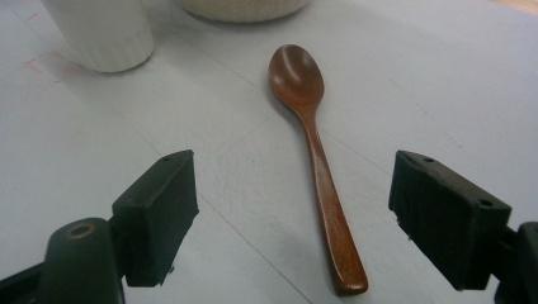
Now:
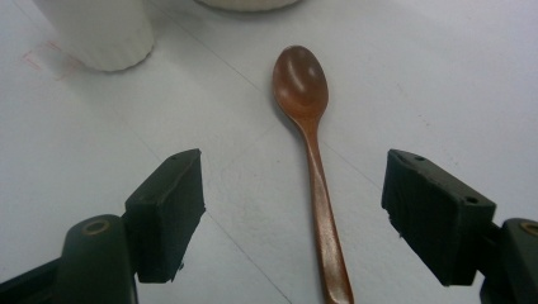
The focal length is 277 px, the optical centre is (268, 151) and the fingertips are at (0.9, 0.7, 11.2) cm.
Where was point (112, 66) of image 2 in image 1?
[112, 66]
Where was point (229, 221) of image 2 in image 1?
[226, 205]
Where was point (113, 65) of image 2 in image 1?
[113, 64]
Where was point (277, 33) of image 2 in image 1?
[272, 40]
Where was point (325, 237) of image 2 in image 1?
[331, 218]
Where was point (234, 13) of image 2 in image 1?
[230, 25]
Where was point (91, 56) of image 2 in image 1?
[93, 56]
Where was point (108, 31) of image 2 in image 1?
[110, 28]
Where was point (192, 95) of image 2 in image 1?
[189, 92]
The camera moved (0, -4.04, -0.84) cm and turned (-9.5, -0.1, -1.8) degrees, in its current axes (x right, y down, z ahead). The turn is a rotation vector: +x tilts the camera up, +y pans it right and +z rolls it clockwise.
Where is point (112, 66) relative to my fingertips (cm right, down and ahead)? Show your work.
In image 1: (112, 66)
Lens distortion: small
Corrected for the turn = (112, 66) rotated by (9.5, 0.1, 1.8) degrees = (105, 7)
Shift in y = 7 − 66 = -59 px
Pixels from centre = 7 − 151 = -144 px
Depth = (focal length × move down − pixels from centre × move ahead) ÷ shift = (277 × (-4.04) − (-144) × (-0.84)) ÷ (-59) = (-1119.08 − 120.96) ÷ (-59) = -1240.04 ÷ (-59) = 21.0 cm
Right of the camera ≈ -12.0 cm
Down from the camera ≈ -6.5 cm
From the fingertips = (right, down, depth) − fingertips = (-12.0, -6.5, 21.0) − (0.9, 0.7, 11.2) = (-12.9, -7.2, 9.8) cm
Would the fingertips close on that exact spot? no
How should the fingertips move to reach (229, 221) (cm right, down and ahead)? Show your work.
In image 1: (226, 205)
Lens distortion: small
Corrected for the turn = (226, 205) rotated by (9.5, 0.1, 1.8) degrees = (226, 157)
Shift in y = 157 − 221 = -64 px
Pixels from centre = 157 − 151 = 6 px
Depth = (focal length × move down − pixels from centre × move ahead) ÷ shift = (277 × (-4.04) − 6 × (-0.84)) ÷ (-64) = (-1119.08 − (-5.04)) ÷ (-64) = -1114.04 ÷ (-64) = 17.4 cm
Right of the camera = (x − centre x) × depth ÷ focal length = (229 − 268) × 17.4 ÷ 277 = -2.4 cm
Down from the camera = (y − centre y) × depth ÷ focal length = (221 − 151) × 17.4 ÷ 277 = 4.4 cm
From the fingertips = (right, down, depth) − fingertips = (-2.4, 4.4, 17.4) − (0.9, 0.7, 11.2) = (-3.3, 3.7, 6.2) cm
Would the fingertips close on that exact spot? no
